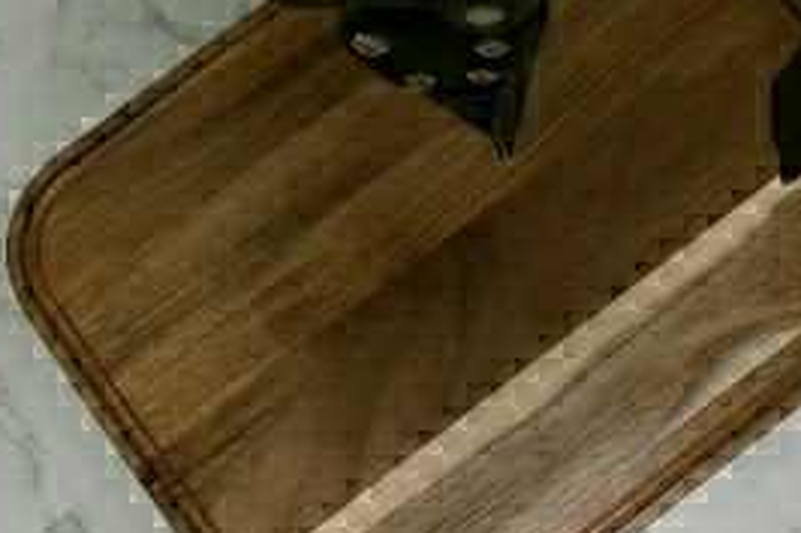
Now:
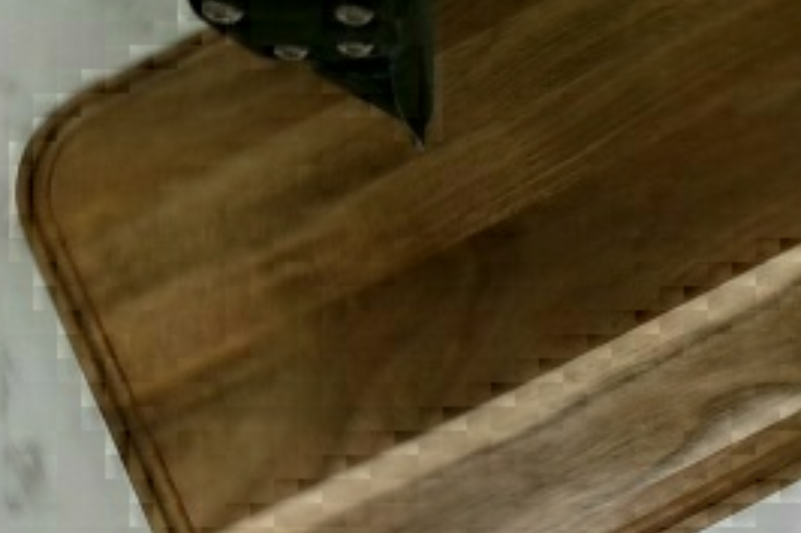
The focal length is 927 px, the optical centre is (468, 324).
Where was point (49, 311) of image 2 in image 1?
[64, 383]
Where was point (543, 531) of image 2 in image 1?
[568, 502]
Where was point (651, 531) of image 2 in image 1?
[669, 483]
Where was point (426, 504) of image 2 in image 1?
[454, 498]
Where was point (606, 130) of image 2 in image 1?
[558, 115]
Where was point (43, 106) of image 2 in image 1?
[19, 179]
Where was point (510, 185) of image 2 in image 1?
[477, 183]
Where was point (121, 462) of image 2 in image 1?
[162, 515]
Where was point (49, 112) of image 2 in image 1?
[25, 185]
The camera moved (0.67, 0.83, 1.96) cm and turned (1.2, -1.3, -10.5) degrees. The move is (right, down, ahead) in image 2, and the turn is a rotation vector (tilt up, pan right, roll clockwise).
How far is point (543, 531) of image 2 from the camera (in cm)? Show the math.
In image 1: (568, 502)
Lens distortion: small
With the camera's turn undone = (568, 502) rotated by (-1.2, 1.3, 10.5) degrees = (554, 540)
Disparity in x = 554 - 543 = 11 px
Pixels from centre = 554 - 468 = 86 px
Depth = (focal length * move right - pixels from centre * move ahead) / disparity = (927 * 0.67 - 86 * 1.96) / 11 = (621.09 - 168.56) / 11 = 452.53 / 11 = 41.1 cm
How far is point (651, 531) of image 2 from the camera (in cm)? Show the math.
In image 1: (669, 483)
Lens distortion: small
With the camera's turn undone = (669, 483) rotated by (-1.2, 1.3, 10.5) degrees = (657, 540)
Disparity in y = 540 - 531 = 9 px, too small to triangulate
Estimated depth ~ 40.8 cm
